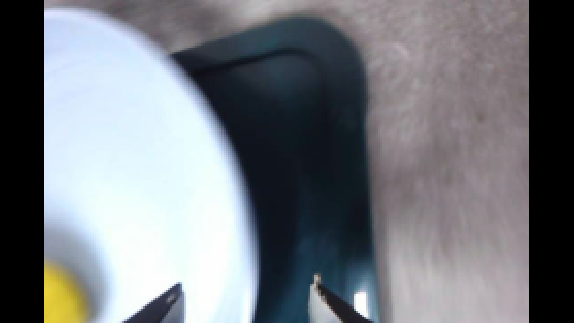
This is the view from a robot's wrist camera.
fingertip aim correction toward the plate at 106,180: left by 0.073 m / up by 0.014 m
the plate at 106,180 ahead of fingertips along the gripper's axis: 0.096 m
